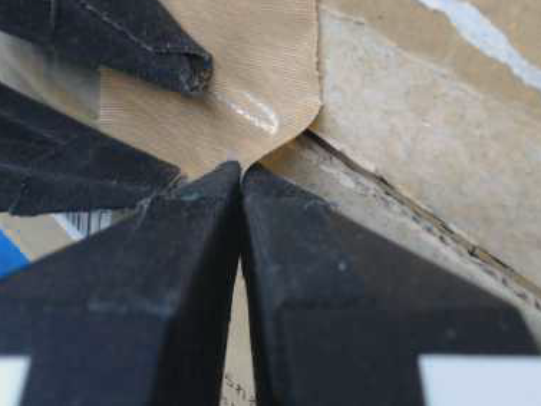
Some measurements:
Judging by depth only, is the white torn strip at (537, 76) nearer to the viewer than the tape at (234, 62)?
yep
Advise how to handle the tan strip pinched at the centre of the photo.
Grip its edge firmly and pull slowly and steadily so it doesn't tear.
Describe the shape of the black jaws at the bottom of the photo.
Tapered, narrowing to blunt tips
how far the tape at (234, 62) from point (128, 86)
approximately 1.1 inches
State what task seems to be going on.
A strip of tan tape is being peeled off a cardboard surface.
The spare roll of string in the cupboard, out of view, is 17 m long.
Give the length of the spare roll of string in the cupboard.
17 m
